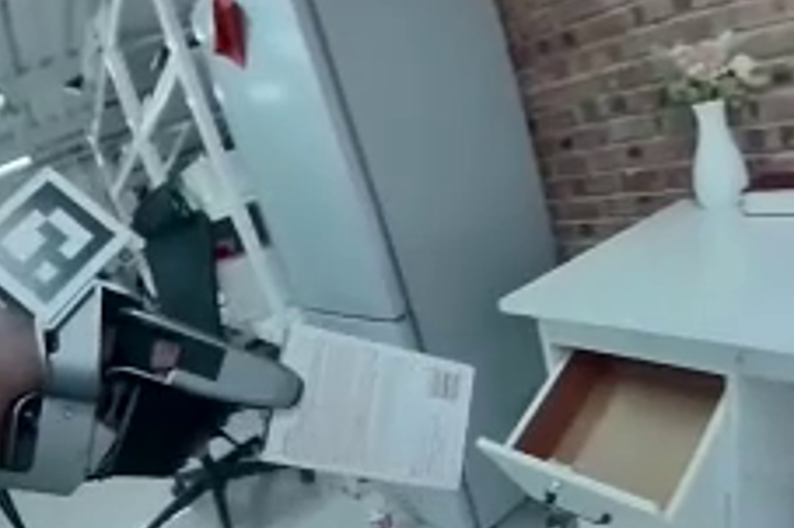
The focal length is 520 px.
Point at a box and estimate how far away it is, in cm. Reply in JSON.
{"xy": [379, 407], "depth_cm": 33.3}
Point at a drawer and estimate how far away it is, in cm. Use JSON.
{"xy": [634, 428], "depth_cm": 85.8}
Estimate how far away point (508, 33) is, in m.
1.343
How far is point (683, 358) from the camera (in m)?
0.663
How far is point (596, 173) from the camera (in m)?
1.339
